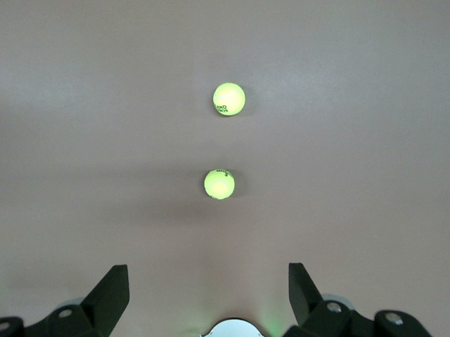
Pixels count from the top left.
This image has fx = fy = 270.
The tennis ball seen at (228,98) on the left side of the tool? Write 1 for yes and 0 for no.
0

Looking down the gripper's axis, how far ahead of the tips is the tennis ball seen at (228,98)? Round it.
41 centimeters ahead.

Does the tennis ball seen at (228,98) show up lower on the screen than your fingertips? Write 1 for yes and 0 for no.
0.

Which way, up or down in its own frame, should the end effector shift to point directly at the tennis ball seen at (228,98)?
Go up.

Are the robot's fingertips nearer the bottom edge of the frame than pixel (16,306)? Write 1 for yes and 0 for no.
0.

